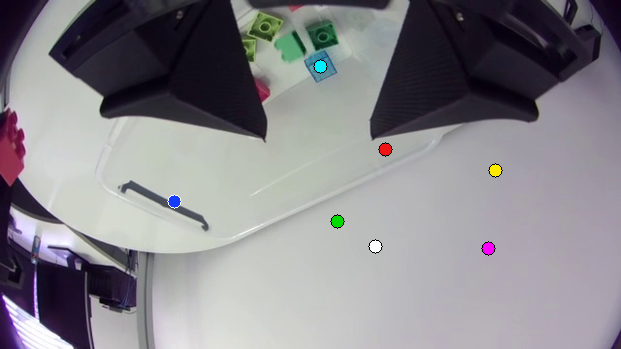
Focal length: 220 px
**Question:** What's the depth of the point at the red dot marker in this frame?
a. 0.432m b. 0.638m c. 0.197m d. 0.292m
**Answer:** c

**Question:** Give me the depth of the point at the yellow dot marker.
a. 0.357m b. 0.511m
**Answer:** a

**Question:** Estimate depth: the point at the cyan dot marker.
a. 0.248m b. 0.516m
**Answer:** a

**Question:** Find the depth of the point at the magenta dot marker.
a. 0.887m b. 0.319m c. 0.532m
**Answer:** b

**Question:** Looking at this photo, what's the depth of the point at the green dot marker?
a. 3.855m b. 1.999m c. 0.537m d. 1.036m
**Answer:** c

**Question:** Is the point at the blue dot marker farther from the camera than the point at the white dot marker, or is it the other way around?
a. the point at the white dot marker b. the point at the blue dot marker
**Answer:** a

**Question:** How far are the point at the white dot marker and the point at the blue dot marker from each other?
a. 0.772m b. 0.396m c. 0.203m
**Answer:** b

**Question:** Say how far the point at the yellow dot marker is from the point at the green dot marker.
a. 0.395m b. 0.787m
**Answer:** a

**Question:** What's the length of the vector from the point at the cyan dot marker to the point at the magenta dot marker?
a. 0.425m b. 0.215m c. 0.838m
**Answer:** a

